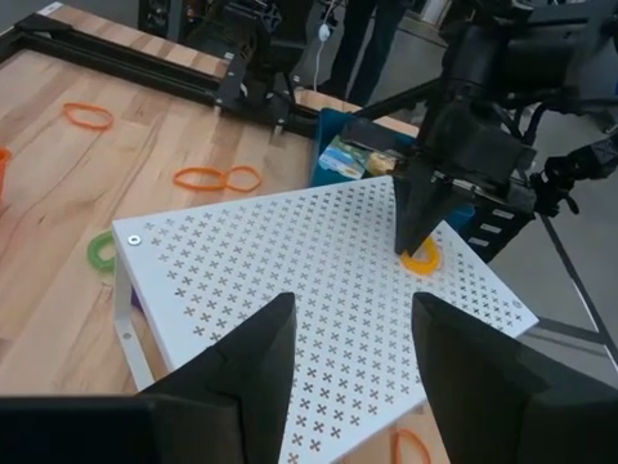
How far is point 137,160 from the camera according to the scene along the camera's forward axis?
0.573m

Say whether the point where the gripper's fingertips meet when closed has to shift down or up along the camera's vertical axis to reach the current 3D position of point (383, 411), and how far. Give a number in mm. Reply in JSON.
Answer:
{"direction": "down", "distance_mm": 102}

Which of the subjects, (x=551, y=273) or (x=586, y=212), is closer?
(x=551, y=273)

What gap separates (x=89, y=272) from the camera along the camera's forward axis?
0.435m

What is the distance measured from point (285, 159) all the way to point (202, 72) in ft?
0.779

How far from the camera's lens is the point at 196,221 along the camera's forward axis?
0.345 metres

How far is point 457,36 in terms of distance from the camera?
353 millimetres

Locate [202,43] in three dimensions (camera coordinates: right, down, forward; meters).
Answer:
(-0.571, -1.017, 2.265)

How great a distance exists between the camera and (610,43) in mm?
292

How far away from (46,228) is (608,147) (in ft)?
2.877

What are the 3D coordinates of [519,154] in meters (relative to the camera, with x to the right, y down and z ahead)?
(0.161, -0.059, 0.313)

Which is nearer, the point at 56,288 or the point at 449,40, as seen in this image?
the point at 449,40

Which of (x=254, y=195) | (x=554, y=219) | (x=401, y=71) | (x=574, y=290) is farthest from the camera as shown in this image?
(x=401, y=71)

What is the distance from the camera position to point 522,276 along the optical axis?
2159 mm

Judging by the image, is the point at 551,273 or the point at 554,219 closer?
the point at 551,273

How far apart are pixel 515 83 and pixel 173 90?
0.565 meters

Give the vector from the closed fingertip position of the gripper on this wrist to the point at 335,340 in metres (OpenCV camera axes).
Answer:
(0.007, 0.060, 0.199)

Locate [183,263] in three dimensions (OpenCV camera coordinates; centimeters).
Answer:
(-9.4, 2.4, 31.4)

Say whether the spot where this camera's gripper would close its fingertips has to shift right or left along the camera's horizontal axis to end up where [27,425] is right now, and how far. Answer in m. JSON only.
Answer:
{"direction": "left", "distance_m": 0.037}

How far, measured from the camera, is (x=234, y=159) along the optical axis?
2.107ft

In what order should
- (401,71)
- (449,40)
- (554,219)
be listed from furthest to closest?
(401,71)
(554,219)
(449,40)

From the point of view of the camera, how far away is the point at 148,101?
2.220 feet

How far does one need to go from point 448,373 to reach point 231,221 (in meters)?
0.294

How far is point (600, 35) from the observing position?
28.7 centimetres

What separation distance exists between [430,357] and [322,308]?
0.239 m

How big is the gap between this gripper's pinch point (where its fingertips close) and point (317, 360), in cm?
19.6

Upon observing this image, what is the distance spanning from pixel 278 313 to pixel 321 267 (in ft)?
0.871
